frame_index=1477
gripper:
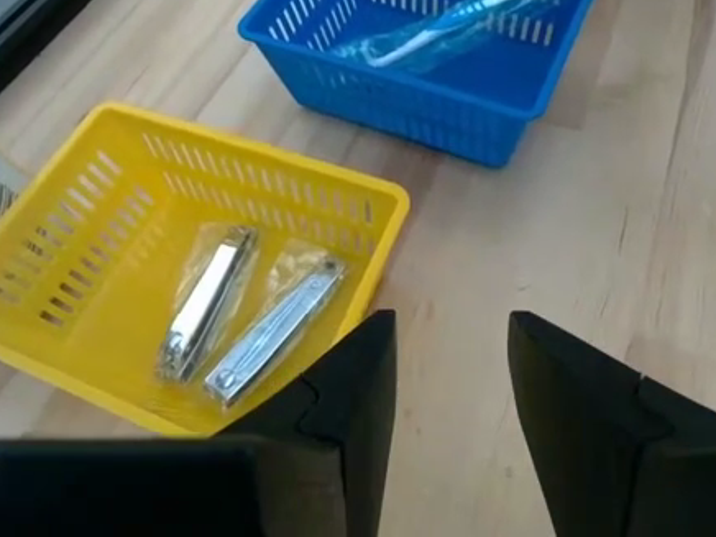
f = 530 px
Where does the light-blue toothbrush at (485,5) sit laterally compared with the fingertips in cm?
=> 2.9 to the right
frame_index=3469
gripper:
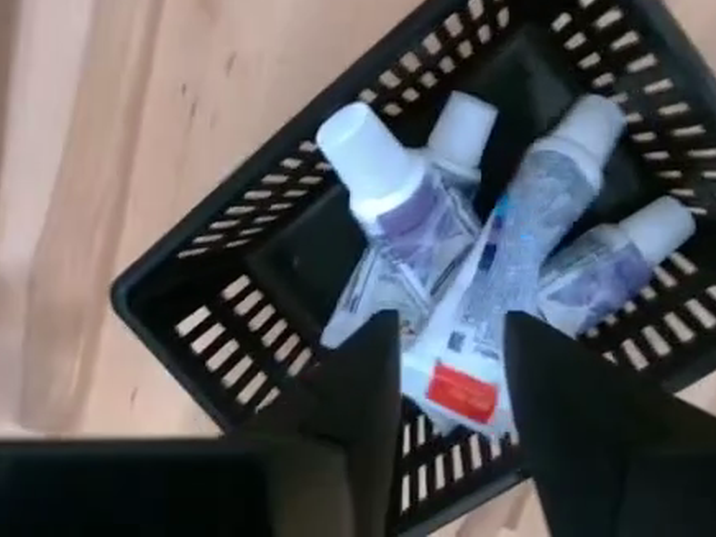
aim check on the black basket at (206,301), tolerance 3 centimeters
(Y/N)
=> N
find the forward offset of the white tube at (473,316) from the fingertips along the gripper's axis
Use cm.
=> 4.2
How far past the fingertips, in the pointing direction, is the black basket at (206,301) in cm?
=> 5.2
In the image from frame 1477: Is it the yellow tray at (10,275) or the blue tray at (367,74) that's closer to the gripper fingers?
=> blue tray
